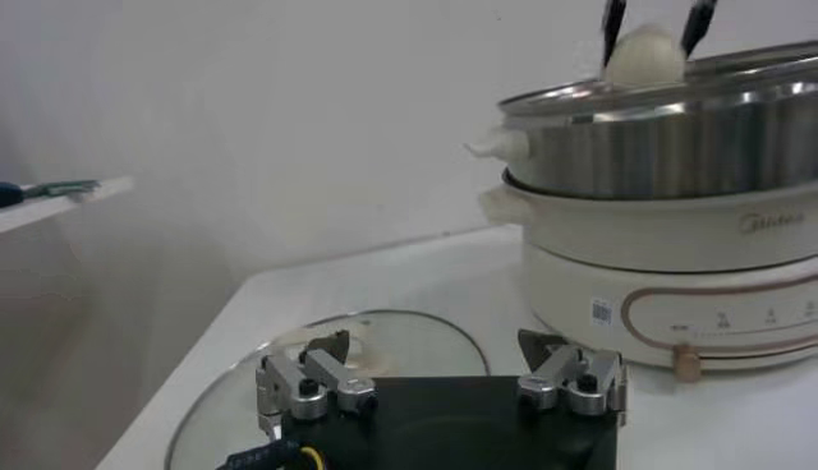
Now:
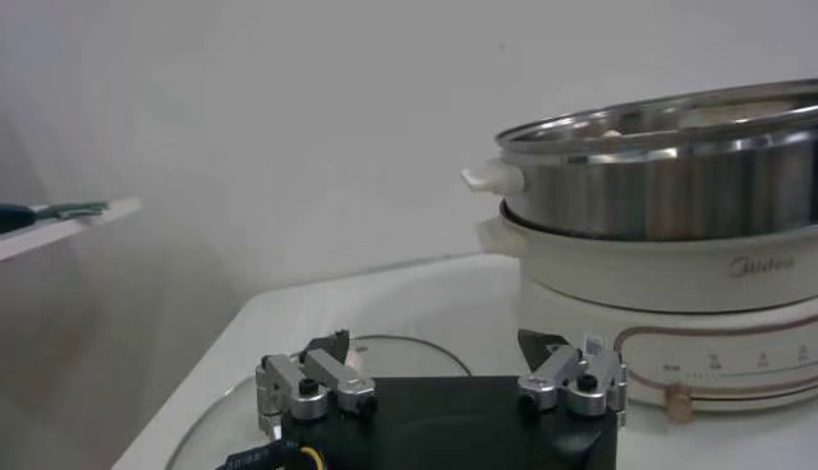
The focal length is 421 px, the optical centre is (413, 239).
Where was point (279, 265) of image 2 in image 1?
[276, 245]
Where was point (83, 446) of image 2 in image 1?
[85, 432]
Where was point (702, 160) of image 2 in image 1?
[710, 114]
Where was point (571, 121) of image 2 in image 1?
[575, 90]
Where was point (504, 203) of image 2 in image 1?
[507, 172]
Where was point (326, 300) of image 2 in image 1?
[326, 279]
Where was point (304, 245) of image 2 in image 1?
[302, 225]
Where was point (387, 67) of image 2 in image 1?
[383, 39]
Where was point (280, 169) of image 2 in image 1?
[275, 147]
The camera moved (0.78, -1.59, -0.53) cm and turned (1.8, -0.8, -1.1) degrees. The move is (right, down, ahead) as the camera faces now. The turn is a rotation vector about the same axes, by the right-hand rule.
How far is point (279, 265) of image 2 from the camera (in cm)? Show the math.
Same point in image 1: (276, 245)
Lens distortion: small
Without the rotation = (276, 245) rotated by (-1.8, 0.8, 1.1) degrees = (282, 256)
Shift in y = 256 - 265 = -9 px, too small to triangulate
Estimated depth ~ 75.0 cm
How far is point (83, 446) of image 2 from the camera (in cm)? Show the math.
Same point in image 1: (85, 432)
Lens distortion: small
Without the rotation = (85, 432) rotated by (-1.8, 0.8, 1.1) degrees = (86, 440)
Shift in y = 440 - 446 = -6 px, too small to triangulate
Estimated depth ~ 87.7 cm
